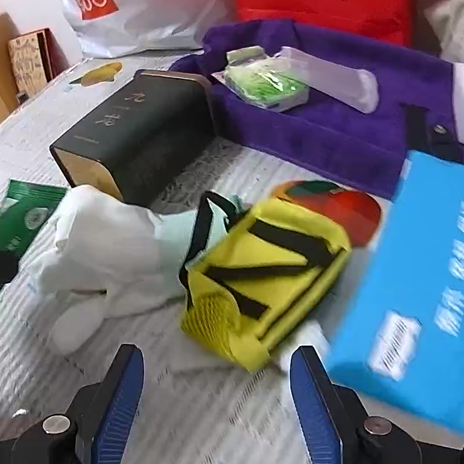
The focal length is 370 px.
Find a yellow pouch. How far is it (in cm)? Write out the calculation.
Pixel: (280, 256)
Opposite edges: (200, 342), (313, 211)
Size in the image = √((313 - 200)² + (342 - 211)²) = 173 px
True size ≈ 10.1 cm
Distance = focal length × true size / size in the image = 370 × 10.1 / 173 = 21.6 cm
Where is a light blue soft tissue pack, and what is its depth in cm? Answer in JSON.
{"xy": [431, 332], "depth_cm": 13.2}
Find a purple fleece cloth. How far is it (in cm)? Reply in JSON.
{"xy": [360, 150], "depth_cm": 23.9}
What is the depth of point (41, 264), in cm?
23.4
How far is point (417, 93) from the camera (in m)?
0.321
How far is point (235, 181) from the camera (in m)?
0.287
